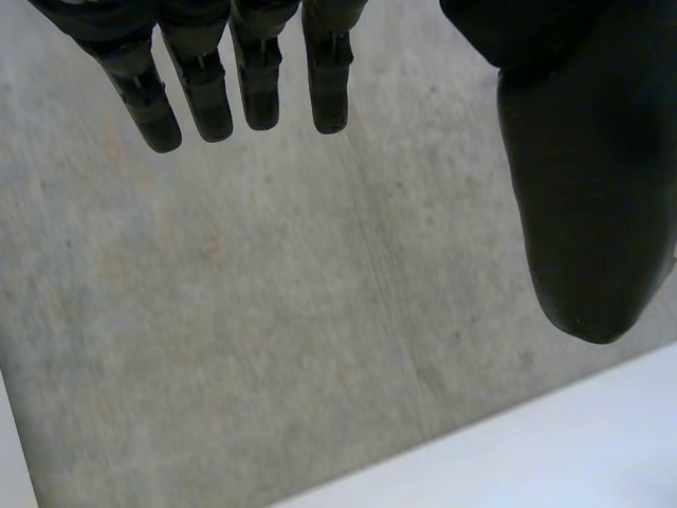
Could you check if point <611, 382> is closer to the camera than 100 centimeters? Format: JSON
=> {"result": true}
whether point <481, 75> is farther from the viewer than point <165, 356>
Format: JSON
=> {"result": true}
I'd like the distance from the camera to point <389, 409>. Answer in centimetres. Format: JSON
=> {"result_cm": 67.7}
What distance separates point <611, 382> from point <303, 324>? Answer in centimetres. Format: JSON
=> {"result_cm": 53.4}
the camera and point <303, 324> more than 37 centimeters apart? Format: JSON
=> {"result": true}
